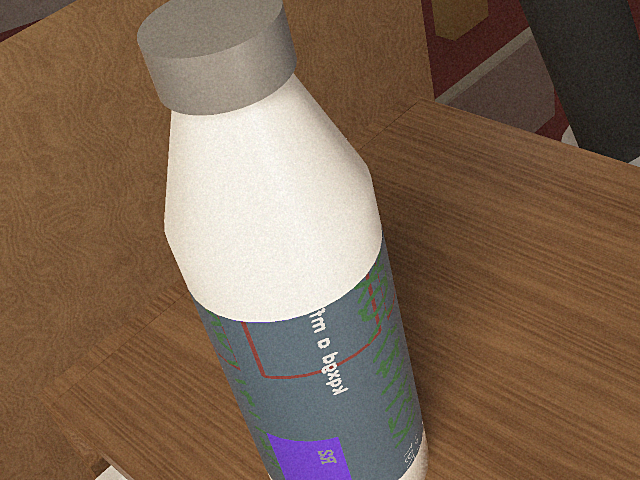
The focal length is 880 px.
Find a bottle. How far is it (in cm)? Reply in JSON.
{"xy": [282, 247], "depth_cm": 18.5}
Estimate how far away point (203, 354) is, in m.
0.323
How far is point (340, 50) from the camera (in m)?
0.871
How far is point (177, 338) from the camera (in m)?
0.331
